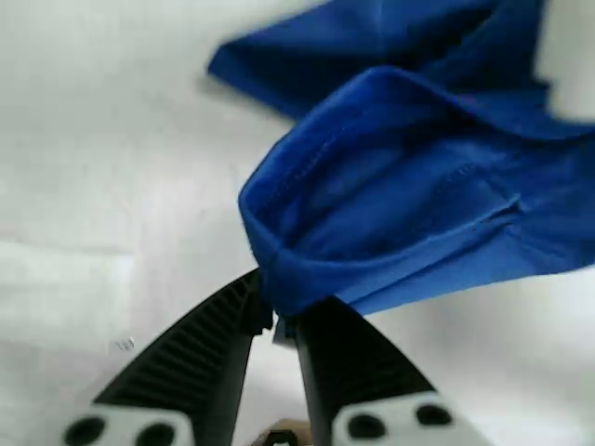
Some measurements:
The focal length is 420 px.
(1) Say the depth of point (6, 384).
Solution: 27.6 centimetres.
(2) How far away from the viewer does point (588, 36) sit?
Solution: 23.9 centimetres.
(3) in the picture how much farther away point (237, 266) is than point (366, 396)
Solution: 17.9 centimetres.
